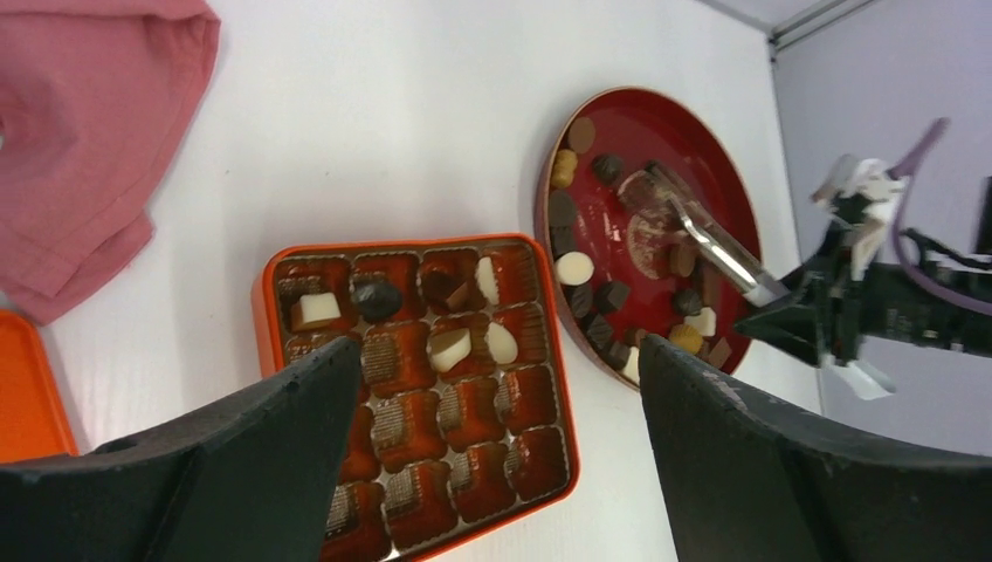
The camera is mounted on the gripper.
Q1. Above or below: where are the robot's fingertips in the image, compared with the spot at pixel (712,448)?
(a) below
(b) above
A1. b

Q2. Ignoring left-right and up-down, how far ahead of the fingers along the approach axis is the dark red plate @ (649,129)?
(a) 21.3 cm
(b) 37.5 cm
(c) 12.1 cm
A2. b

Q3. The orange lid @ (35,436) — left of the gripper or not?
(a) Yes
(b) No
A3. a

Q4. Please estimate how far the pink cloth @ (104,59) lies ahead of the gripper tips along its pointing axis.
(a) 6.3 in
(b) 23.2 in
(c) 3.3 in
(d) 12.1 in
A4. a

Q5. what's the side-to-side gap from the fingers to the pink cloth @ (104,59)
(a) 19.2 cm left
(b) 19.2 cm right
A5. a

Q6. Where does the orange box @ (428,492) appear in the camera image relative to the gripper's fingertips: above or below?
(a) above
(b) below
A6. b

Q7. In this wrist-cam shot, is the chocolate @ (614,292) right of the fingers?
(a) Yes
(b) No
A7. a

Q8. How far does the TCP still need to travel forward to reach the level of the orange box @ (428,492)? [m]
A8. 0.018 m

